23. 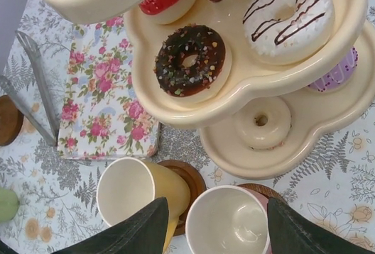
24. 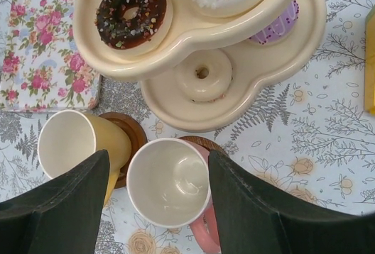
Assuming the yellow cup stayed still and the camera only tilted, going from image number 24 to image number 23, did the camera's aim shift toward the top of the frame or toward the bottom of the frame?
toward the top of the frame
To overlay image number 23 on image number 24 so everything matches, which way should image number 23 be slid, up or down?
up
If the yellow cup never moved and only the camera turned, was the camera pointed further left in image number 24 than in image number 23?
no
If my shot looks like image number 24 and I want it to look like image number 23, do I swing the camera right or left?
left
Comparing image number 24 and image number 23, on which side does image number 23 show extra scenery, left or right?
left
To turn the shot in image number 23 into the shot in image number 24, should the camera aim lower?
yes
